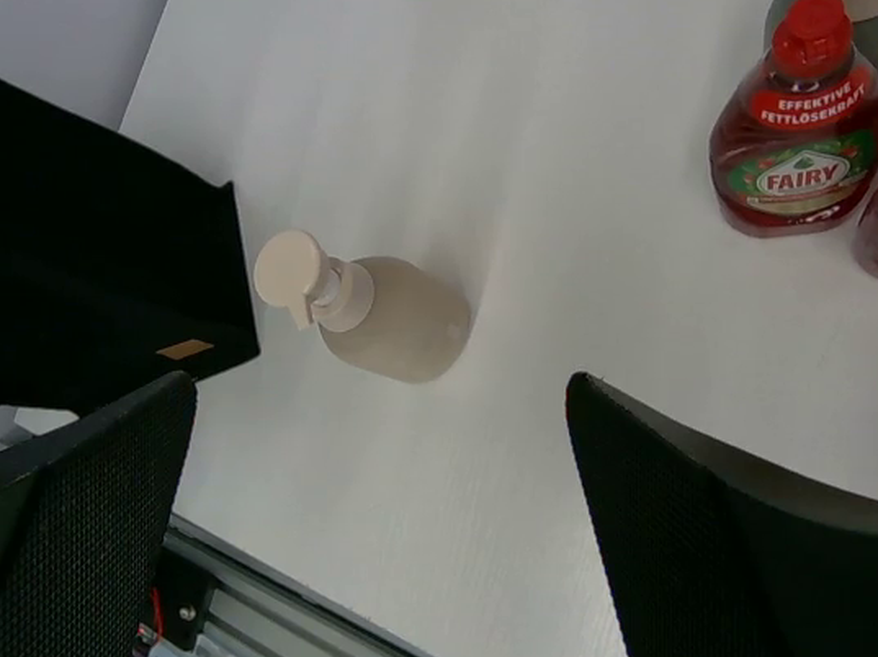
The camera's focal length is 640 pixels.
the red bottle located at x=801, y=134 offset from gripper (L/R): right: 20.8 cm
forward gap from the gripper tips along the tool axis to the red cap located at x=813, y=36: 17.5 cm
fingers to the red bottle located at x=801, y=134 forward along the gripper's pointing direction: 18.3 cm
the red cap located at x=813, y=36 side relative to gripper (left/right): right
